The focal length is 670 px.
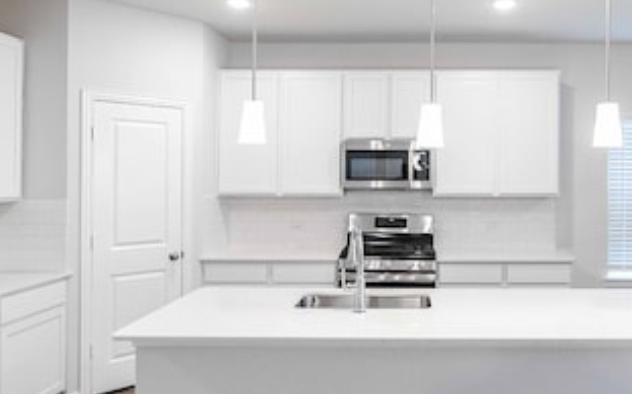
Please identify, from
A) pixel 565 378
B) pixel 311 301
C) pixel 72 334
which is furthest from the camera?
pixel 72 334

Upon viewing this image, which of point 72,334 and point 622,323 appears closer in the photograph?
point 622,323

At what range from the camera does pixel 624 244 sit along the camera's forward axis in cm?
522

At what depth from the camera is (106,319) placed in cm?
475

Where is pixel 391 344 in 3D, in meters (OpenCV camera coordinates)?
(0.29, 0.55, 2.48)

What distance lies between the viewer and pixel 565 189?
5260mm

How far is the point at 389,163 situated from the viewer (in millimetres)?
5173

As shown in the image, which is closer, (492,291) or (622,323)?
(622,323)

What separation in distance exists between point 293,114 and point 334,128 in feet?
1.10

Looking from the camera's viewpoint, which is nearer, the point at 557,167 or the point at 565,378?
the point at 565,378

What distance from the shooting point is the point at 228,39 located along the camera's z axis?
5.75m

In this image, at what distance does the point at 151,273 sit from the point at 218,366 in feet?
7.61

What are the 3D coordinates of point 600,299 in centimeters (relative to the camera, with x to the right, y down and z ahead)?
(138, 50, 304)

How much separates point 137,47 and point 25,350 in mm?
2069

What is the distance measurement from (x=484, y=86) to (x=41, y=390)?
3597mm

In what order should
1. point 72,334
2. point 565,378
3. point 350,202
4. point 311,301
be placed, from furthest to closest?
1. point 350,202
2. point 72,334
3. point 311,301
4. point 565,378

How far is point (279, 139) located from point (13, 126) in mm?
1766

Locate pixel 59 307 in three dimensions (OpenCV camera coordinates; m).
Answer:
(-1.54, 0.69, 4.50)

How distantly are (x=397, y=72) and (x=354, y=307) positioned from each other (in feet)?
8.50

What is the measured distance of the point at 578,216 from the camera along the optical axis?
5.24 metres

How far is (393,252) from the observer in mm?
5220

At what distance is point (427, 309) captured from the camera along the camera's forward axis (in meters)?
2.93

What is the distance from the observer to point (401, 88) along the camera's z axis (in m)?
5.20
